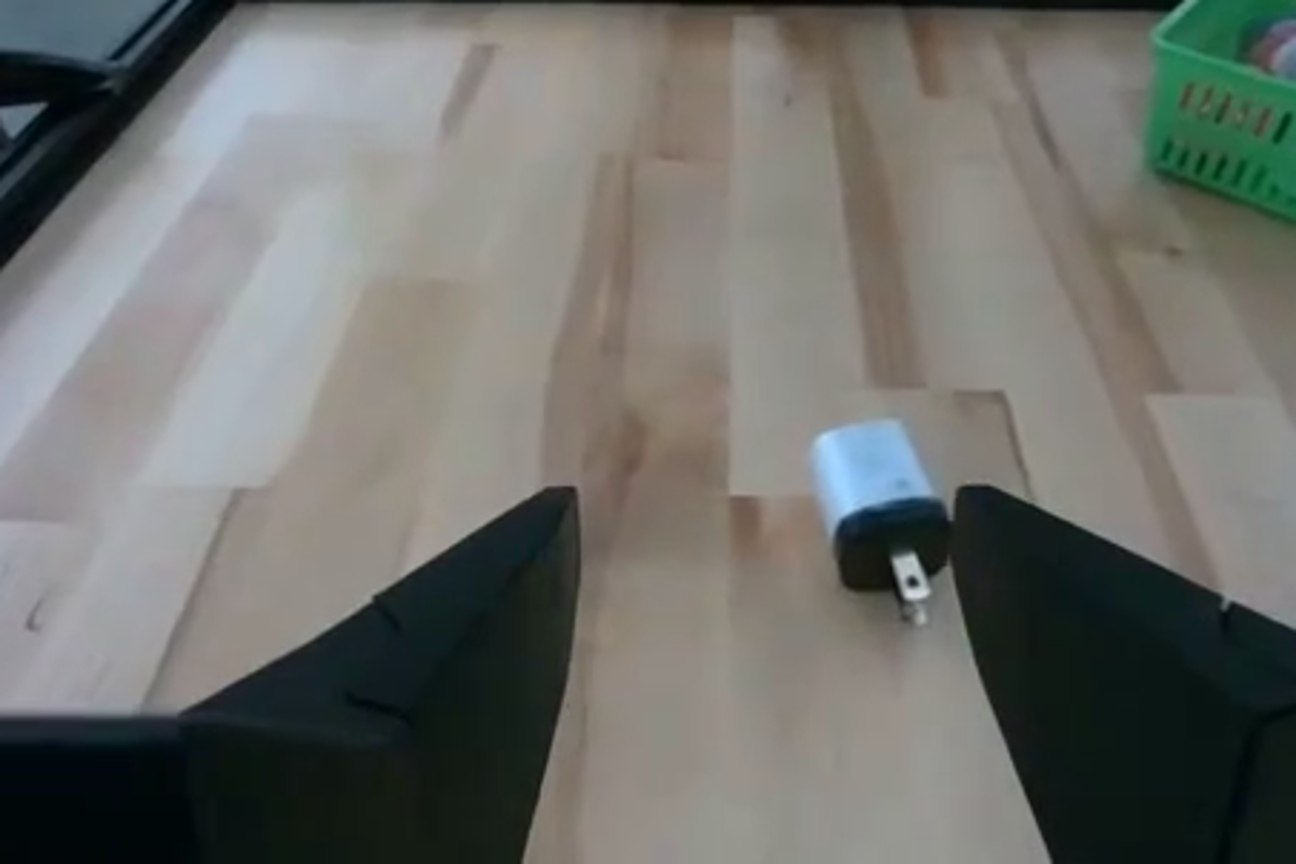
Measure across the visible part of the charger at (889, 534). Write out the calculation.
Real span ≈ 5.3 cm
Edge pixels: (857, 425), (916, 622)
Span in pixels = √((916 - 857)² + (622 - 425)²) = 206 px
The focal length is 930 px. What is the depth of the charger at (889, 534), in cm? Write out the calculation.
Depth = focal length × real span / span in pixels = 930 × 5.3 / 206 = 23.9 cm
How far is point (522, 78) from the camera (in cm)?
43.9
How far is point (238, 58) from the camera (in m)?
0.46
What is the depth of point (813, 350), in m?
0.31
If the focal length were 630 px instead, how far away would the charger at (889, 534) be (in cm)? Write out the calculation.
Depth = focal length × real span / span in pixels = 630 × 5.3 / 206 = 16.2 cm
